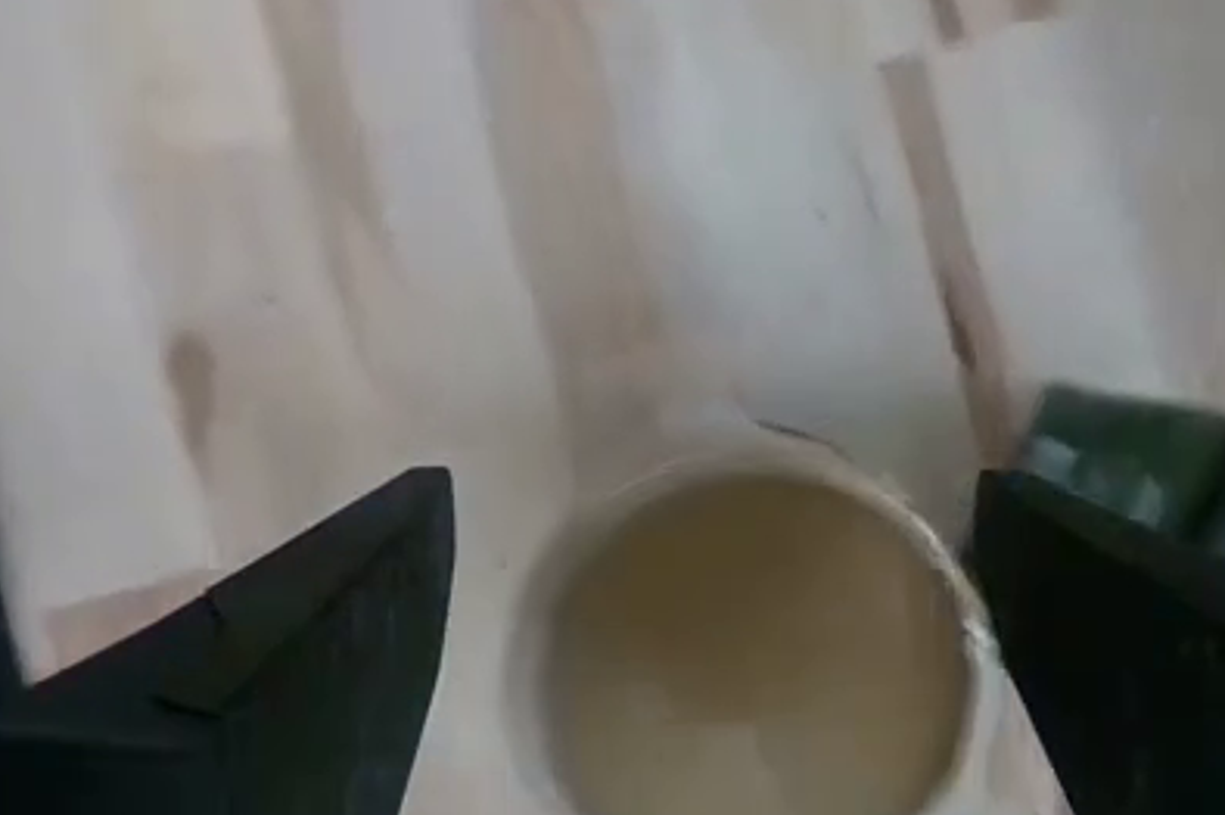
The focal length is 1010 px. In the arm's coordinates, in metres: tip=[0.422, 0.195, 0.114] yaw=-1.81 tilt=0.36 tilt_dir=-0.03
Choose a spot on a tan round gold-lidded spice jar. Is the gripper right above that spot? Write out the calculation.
Tan round gold-lidded spice jar: pixel (747, 661)
Going straight down, the gripper lands at: (719, 489)
Error right in the picture ≈ 0.003 m
Error up in the picture ≈ -0.021 m
Picture right, in the arm's axes = (cos(yaw), sin(yaw)) = (cos(-1.81), sin(-1.81)) = (-0.237, -0.972)
Picture up, in the arm's axes = (-sin(yaw), cos(yaw)) = (0.972, -0.237)
Move = error right * picture right + error up * picture up = 0.003 * (-0.237, -0.972) + (-0.021) * (0.972, -0.237) = (-0.021, 0.002) m
New position = tip + move = (0.422, 0.195) + (-0.021, 0.002) = (0.401, 0.197) m
Length of the move = sqrt((-0.021)^2 + 0.002^2) = 0.021 m
Lined up (within 0.02 m)? 0.021 >= 0.02, so no
